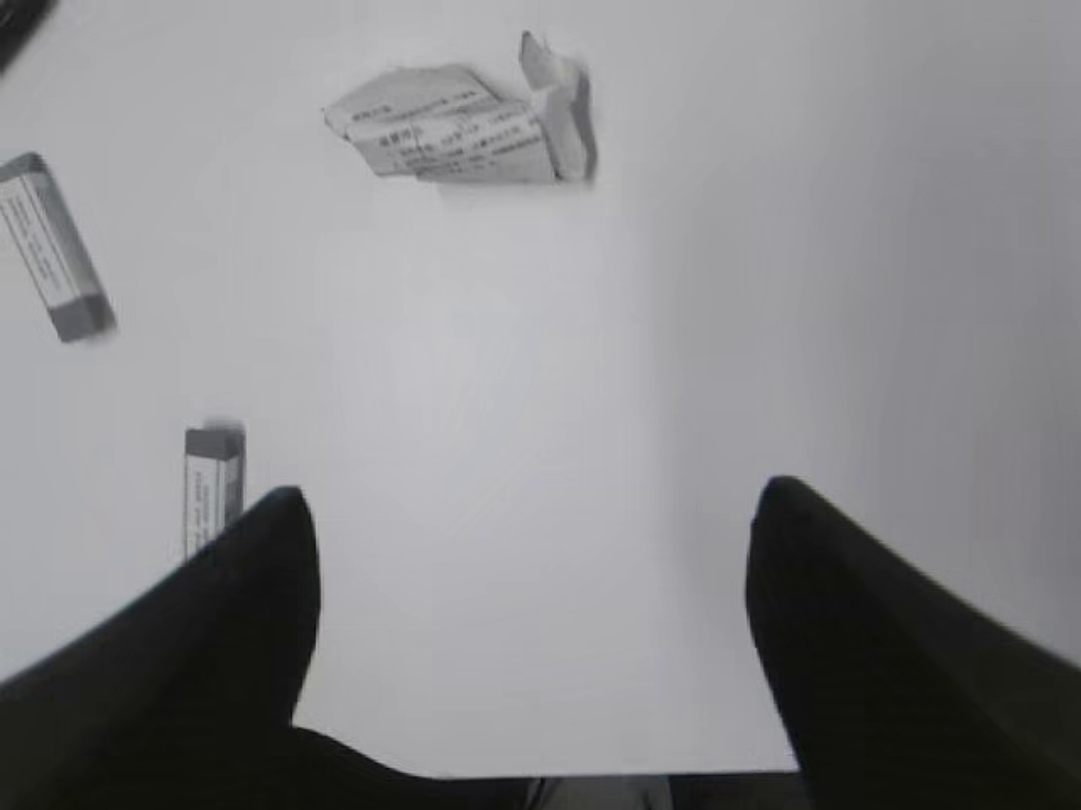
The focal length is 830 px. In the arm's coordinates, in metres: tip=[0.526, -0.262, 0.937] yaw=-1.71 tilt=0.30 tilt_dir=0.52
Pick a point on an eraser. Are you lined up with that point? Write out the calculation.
Eraser: pixel (39, 226)
Where the gripper would land: (615, 359)
Error right in the picture ≈ -0.198 m
Error up in the picture ≈ 0.042 m
Picture right, in the arm's axes = (cos(yaw), sin(yaw)) = (cos(-1.71), sin(-1.71)) = (-0.139, -0.990)
Picture up, in the arm's axes = (-sin(yaw), cos(yaw)) = (0.990, -0.139)
Move = error right · picture right + error up · picture up = -0.198 · (-0.139, -0.990) + 0.042 · (0.990, -0.139) = (0.069, 0.190) m
New position = tip + move = (0.526, -0.262) + (0.069, 0.190) = (0.595, -0.072) m
Distance to move = √(0.069² + 0.190²) = 0.202 m
Lined up (within 0.02 m)? 0.202 ≥ 0.02, so no
